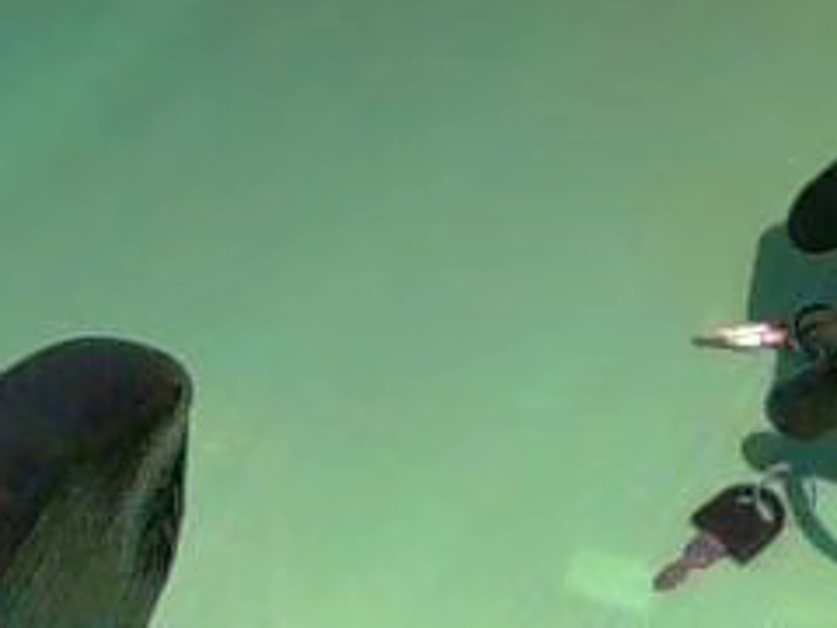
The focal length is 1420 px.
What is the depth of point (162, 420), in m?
0.094
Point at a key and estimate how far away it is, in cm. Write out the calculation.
Pixel: (744, 518)
Edges: (653, 580), (780, 495)
Span in the image = √((780 − 653)² + (580 − 495)²) = 153 px
Actual span ≈ 4.3 cm
Depth = focal length × actual span ÷ span in the image = 1420 × 4.3 ÷ 153 = 39.9 cm
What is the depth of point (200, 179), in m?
0.488
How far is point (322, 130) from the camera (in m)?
0.505
